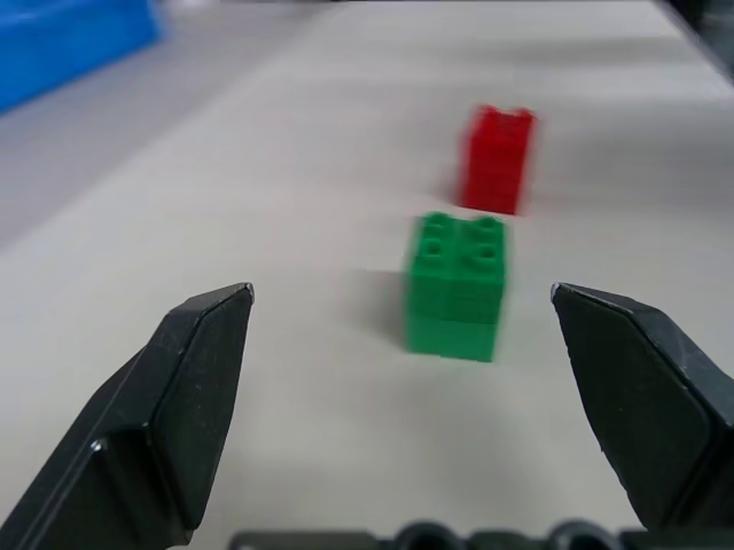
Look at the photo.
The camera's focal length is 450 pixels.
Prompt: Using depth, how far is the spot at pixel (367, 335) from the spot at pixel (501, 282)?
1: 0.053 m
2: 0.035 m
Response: 1: 0.053 m

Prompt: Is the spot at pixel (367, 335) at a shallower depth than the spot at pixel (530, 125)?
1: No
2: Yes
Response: 2: Yes

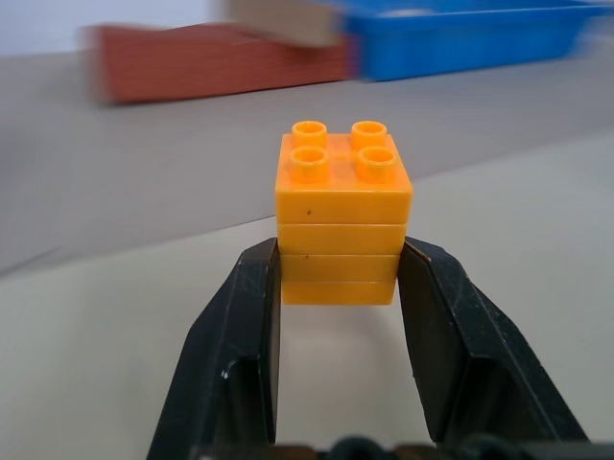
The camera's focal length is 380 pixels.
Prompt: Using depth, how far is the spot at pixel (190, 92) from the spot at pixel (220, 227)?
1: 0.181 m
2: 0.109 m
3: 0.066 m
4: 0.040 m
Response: 1: 0.181 m

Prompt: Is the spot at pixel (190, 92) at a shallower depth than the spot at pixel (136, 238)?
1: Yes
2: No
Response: 2: No

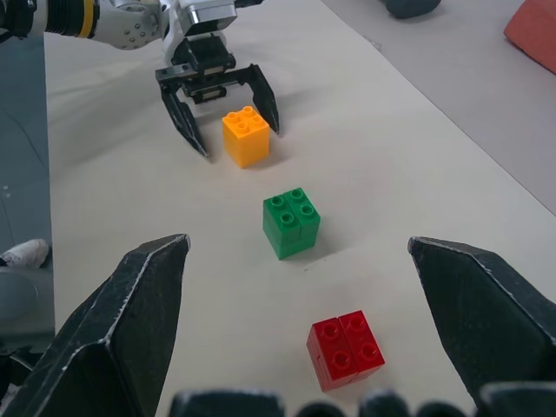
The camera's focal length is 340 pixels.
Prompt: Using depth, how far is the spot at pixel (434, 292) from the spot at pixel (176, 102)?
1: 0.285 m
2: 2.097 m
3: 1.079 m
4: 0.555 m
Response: 1: 0.285 m

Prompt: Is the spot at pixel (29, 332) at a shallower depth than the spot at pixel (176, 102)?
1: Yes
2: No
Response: 2: No

